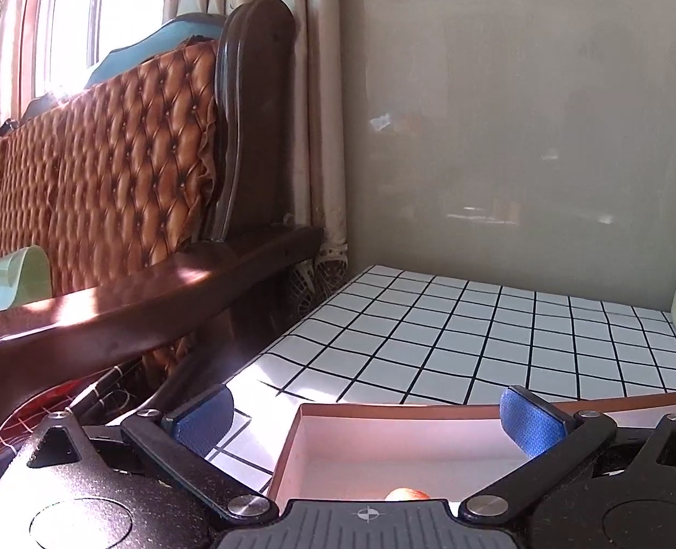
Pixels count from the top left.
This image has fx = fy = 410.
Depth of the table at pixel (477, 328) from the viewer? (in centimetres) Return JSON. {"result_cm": 41.0}
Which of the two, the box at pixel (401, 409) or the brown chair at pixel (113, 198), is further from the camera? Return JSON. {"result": "brown chair"}
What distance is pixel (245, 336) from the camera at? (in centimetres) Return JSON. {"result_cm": 48.9}
